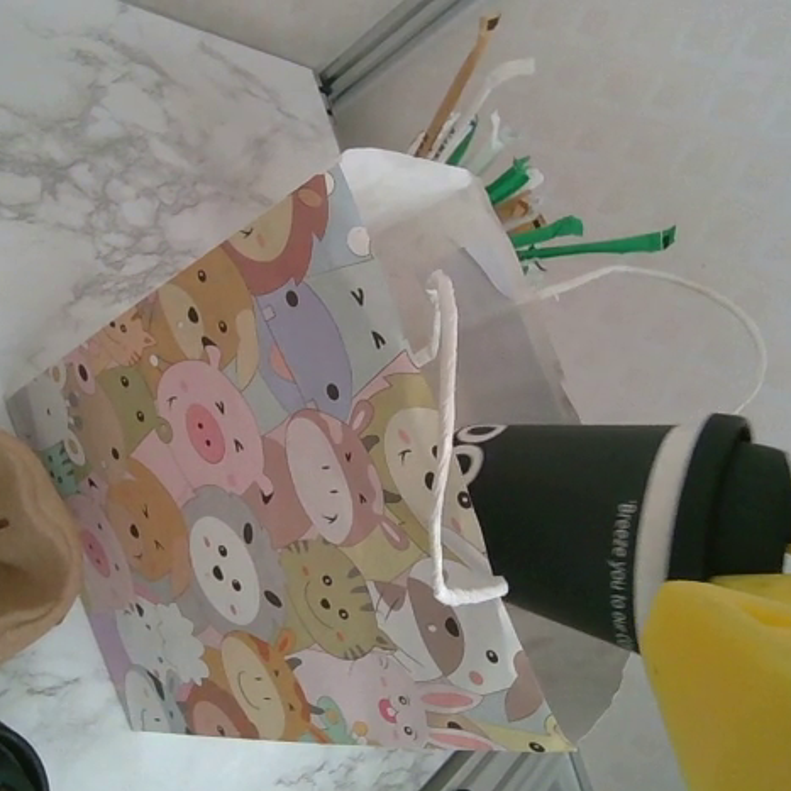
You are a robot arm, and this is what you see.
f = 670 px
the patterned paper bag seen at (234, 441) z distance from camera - 28 cm
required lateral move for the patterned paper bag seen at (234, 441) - Left
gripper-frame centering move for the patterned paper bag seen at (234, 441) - 3 cm to the left, then 8 cm down
